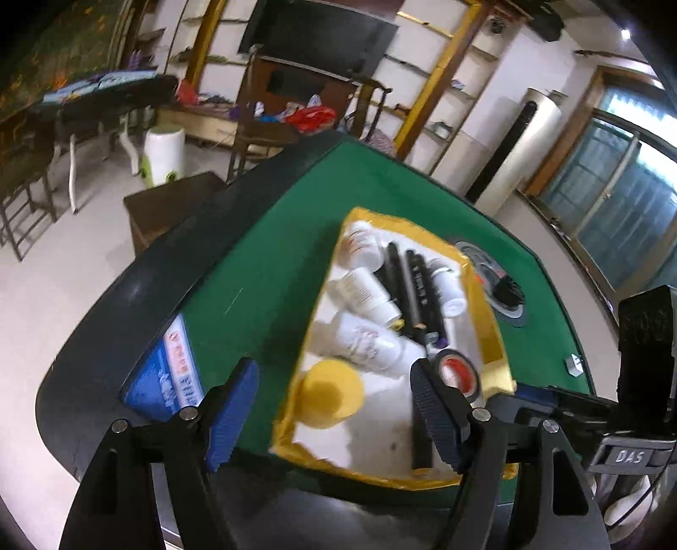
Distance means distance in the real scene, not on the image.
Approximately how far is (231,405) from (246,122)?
4.806ft

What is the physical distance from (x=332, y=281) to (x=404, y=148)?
88.22 inches

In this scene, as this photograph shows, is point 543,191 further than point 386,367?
Yes

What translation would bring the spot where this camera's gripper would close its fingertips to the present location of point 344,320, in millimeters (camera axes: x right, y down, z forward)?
(8, -14, 60)

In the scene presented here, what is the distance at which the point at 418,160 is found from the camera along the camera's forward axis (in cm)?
210.2

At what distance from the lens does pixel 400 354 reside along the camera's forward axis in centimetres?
19.5

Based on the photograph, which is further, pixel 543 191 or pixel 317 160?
pixel 543 191

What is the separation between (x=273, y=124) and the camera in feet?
4.732

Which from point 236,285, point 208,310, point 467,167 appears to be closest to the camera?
point 208,310

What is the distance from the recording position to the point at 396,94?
172.5 cm

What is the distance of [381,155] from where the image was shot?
0.700 m

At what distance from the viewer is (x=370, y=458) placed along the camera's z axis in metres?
0.156

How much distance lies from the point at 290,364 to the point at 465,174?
2.557m

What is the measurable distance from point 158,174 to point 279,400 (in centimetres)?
174.9

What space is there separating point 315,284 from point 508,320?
342 mm

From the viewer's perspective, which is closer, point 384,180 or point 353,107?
point 384,180

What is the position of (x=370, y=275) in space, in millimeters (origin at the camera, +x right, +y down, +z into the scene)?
(34, -15, 240)

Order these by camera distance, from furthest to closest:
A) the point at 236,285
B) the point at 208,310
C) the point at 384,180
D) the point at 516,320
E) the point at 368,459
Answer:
the point at 384,180 > the point at 516,320 > the point at 236,285 > the point at 208,310 > the point at 368,459

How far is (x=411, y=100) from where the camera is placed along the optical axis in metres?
1.743

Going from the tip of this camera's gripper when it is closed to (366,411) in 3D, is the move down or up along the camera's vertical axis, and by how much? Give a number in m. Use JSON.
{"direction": "down", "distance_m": 0.055}

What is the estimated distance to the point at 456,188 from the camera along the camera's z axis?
86.09 inches

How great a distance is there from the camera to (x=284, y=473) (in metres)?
0.136

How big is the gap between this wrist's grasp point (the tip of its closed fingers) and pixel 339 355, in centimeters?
6.7

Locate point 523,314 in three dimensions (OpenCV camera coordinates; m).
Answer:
(0.375, 0.046, 0.415)

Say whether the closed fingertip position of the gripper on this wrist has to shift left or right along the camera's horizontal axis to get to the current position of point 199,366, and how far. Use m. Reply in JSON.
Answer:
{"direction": "left", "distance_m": 0.095}

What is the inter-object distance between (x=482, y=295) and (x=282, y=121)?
2226 mm

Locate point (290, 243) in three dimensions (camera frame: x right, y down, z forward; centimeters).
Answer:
(-4.8, -5.3, 28.0)
